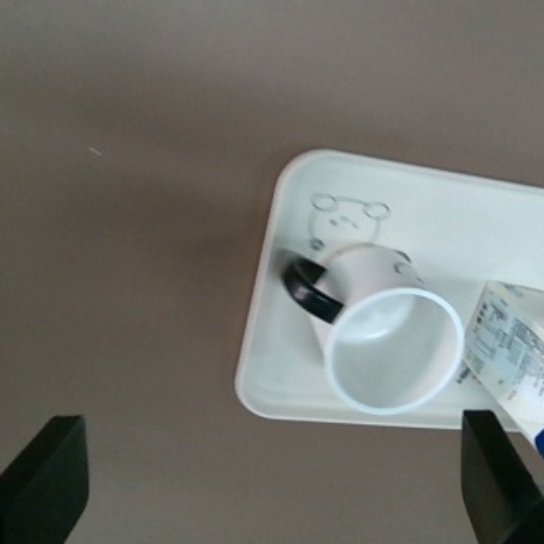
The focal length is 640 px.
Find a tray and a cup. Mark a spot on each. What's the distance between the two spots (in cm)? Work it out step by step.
Tray: at (467, 230), depth ≈ 49.8 cm
Cup: at (387, 331), depth ≈ 50.9 cm
Gap in the image plane ≈ 10.3 cm
Depth gap = 50.9 - 49.8 = 1.1 cm
Straight-line distance = √(gap in the image plane² + depth gap²) = √(10.3² + 1.1²) = 10.4 cm
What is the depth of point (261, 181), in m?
0.452
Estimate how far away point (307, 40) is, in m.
0.431
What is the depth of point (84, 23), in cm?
39.7
